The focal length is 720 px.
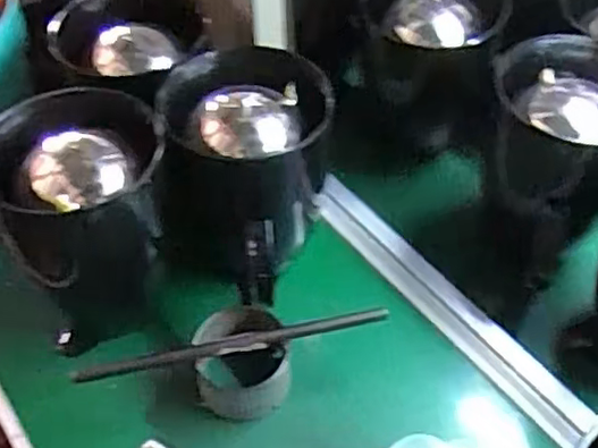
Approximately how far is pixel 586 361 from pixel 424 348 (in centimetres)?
13.8

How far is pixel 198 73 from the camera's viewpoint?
1.884 feet

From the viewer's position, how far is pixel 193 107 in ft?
1.833

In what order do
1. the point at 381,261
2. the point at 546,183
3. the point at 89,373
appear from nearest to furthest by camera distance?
the point at 89,373 < the point at 546,183 < the point at 381,261

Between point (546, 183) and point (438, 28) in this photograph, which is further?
point (438, 28)

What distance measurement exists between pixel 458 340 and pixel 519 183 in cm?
14.5

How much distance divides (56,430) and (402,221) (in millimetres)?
388

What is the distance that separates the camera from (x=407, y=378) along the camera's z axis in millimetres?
619

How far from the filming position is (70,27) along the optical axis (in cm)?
67.3

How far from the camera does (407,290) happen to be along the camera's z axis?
64.9 centimetres

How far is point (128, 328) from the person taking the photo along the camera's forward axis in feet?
2.021

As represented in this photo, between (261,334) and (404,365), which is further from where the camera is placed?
(404,365)

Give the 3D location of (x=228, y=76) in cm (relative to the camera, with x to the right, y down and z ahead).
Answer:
(-5.7, -11.9, 58.1)

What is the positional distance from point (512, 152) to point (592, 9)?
0.631ft

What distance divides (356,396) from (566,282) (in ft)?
0.654

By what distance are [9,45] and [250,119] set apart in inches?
11.64

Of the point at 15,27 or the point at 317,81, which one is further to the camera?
the point at 15,27

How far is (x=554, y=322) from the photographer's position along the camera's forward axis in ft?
2.032

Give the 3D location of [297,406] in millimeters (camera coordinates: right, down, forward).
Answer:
(-1, 154, 610)

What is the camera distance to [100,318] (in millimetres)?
628

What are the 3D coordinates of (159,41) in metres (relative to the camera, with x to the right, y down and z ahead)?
(-0.122, -0.160, 0.632)

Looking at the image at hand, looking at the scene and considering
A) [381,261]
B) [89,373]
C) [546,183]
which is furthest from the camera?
[381,261]

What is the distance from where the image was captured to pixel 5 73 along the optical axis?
2.328 feet
